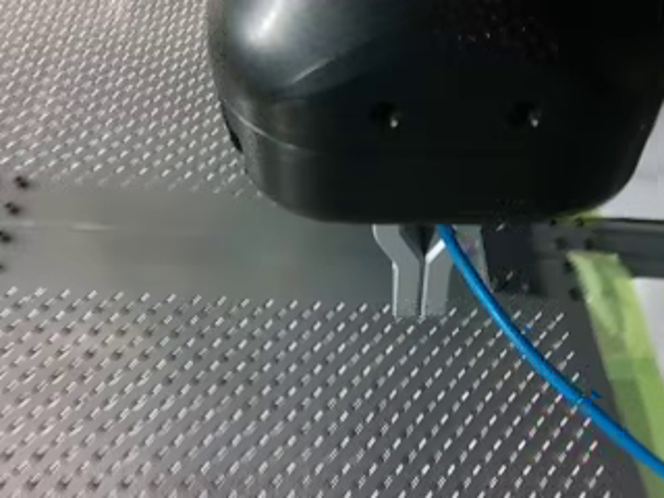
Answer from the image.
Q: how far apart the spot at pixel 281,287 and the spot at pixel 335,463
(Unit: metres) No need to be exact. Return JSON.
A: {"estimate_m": 0.16}
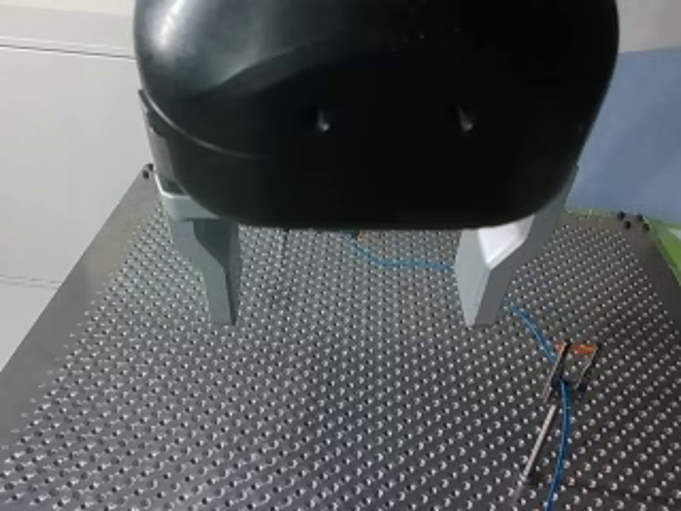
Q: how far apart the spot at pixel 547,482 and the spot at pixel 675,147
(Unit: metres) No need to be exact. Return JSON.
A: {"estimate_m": 0.84}
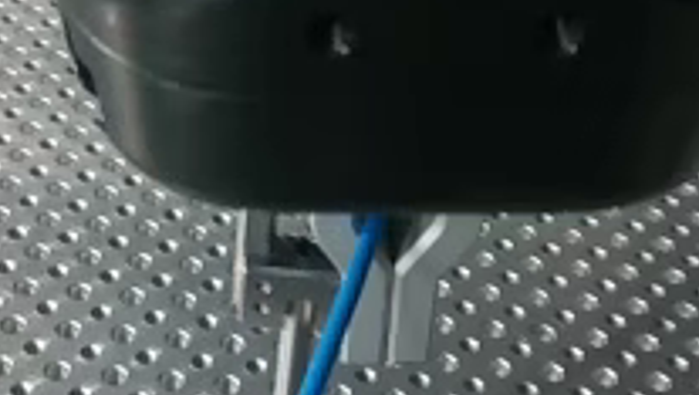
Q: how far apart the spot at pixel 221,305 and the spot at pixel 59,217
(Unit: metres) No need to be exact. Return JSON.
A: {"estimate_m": 0.08}
